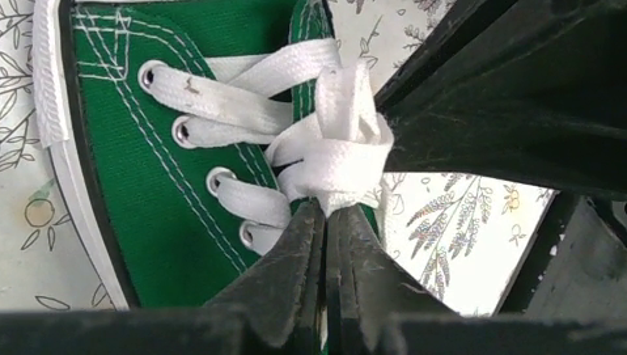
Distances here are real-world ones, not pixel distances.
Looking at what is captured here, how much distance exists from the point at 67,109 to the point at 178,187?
0.119 ft

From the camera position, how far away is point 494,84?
12.8 cm

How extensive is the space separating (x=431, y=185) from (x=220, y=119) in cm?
12.5

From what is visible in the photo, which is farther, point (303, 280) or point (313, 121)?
point (313, 121)

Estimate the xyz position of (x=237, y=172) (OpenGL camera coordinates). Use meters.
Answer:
(-0.020, 0.002, -0.152)

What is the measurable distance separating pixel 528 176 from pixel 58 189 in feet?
0.455

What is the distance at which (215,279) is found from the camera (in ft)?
0.535

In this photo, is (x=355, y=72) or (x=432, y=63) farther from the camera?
(x=432, y=63)

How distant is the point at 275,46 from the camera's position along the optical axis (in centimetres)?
16.3

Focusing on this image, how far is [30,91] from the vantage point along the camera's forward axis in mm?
173

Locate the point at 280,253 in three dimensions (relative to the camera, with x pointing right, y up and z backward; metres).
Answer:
(-0.006, -0.014, -0.104)

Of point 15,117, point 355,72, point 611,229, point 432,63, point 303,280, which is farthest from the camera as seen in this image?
point 611,229

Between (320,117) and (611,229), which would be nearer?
(320,117)

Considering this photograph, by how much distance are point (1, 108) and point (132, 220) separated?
0.179 feet

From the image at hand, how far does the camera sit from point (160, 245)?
0.527 feet

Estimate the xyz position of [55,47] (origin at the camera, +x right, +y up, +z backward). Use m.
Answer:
(-0.070, 0.035, -0.153)

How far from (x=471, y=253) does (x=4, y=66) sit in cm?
19.6

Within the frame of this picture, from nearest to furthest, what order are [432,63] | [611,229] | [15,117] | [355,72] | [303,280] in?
[303,280] → [355,72] → [432,63] → [15,117] → [611,229]

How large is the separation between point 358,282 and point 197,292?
0.278 ft

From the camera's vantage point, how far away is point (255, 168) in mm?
151

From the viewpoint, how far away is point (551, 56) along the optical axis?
0.118 metres

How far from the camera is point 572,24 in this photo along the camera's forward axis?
10.6 cm

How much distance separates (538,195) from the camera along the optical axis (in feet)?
0.900
